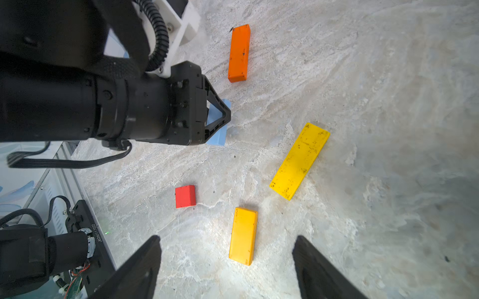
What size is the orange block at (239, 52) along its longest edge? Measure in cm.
Approximately 9.2 centimetres.
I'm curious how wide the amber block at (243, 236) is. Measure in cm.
Approximately 3.1 centimetres.
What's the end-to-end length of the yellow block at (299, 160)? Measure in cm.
Approximately 9.0 centimetres.
